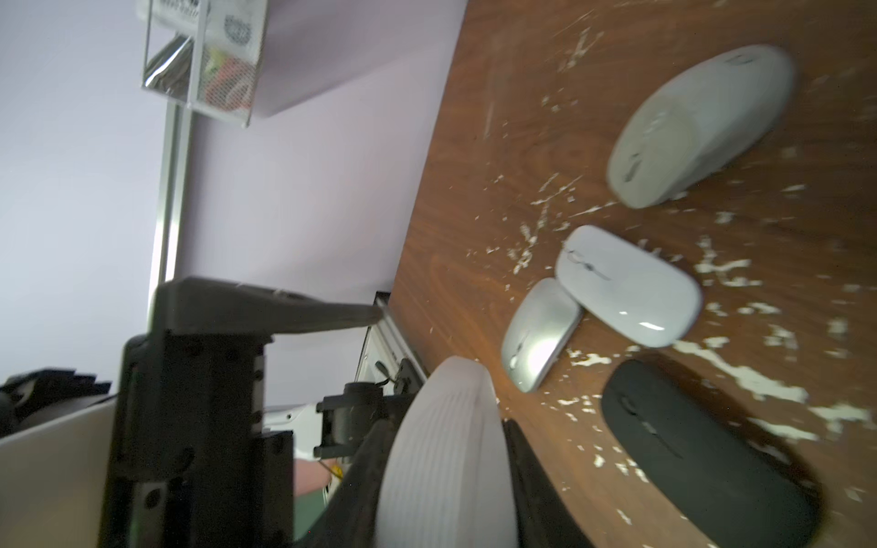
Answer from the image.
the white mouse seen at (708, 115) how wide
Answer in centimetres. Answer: 6.2cm
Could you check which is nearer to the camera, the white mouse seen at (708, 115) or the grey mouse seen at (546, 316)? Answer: the white mouse
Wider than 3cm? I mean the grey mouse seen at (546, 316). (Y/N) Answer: Y
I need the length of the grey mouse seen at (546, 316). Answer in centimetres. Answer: 9.9cm
